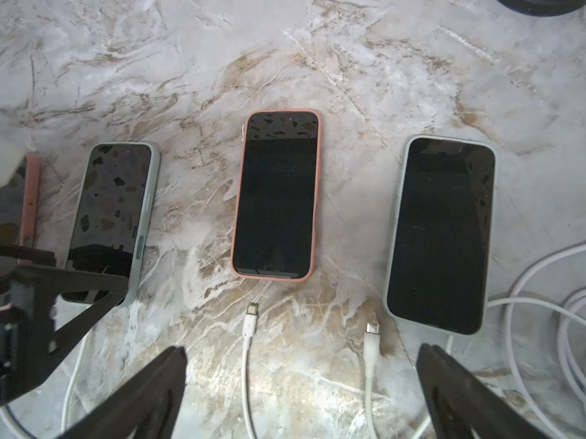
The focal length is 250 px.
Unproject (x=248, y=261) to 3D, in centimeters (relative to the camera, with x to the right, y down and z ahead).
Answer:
(-3.9, 3.4, 21.7)

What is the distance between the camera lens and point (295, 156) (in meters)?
0.228

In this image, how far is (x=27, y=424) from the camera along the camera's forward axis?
23.1 cm

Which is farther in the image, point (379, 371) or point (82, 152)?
point (82, 152)

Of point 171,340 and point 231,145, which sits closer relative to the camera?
point 171,340

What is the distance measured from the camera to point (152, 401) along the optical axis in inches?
3.08

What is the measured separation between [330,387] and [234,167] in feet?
0.661

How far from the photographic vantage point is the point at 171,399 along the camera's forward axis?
0.088 meters

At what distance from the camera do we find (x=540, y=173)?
0.656ft

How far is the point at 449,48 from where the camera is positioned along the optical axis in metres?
0.235

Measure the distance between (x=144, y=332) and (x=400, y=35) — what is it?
0.365 m

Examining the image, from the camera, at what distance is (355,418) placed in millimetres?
190

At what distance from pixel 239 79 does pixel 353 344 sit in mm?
266

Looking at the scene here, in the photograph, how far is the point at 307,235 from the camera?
213mm

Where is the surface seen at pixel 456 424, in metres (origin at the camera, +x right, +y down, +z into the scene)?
(0.053, 0.061, 0.076)

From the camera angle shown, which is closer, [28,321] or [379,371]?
[28,321]

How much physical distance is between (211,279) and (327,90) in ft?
0.674
